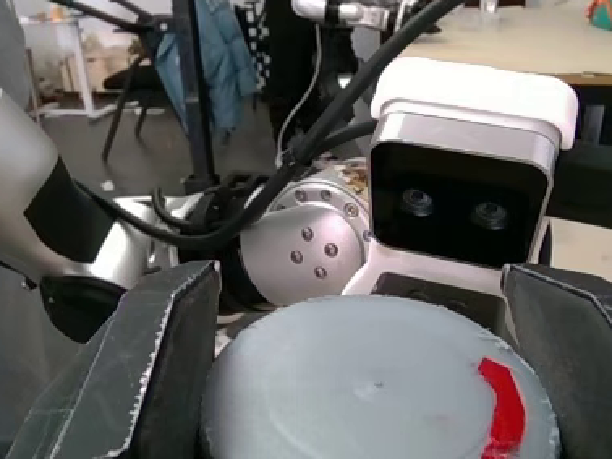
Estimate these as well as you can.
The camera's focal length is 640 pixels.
Can you tell how far the grey ribbed lid located at (x=371, y=435) is from the camera? -> roughly 7.5 cm
Along the viewing direction, how far away is point (x=331, y=193)? -> roughly 27.6 cm
Is point (x=514, y=297) more remote from the camera than point (x=353, y=419)? Reply YES or NO. -> YES
In this picture, how far from the camera is point (x=491, y=182)? -> roughly 14.4 cm
